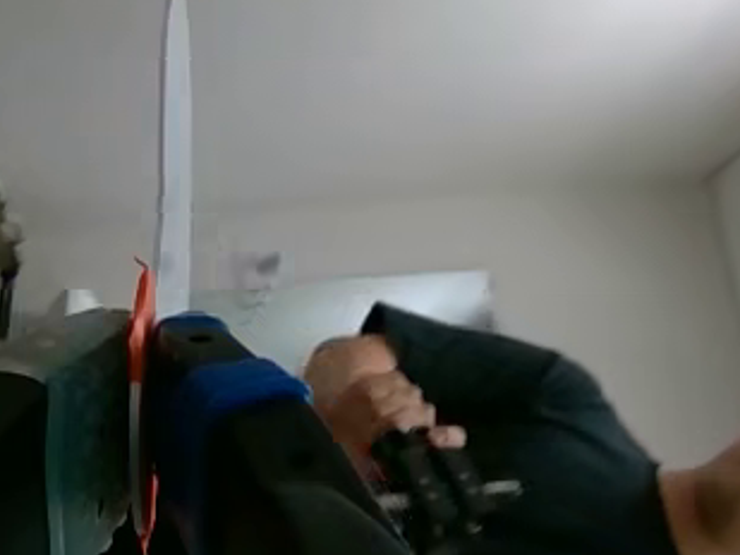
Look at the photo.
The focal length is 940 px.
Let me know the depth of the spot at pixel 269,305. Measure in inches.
95.1 in

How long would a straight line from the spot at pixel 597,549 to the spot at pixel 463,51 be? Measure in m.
1.138 m

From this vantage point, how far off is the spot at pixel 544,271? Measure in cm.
247.6 cm

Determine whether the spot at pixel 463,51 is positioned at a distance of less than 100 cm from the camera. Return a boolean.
False

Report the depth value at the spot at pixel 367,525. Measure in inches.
3.1 in

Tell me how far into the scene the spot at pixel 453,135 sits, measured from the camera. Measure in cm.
217.6 cm

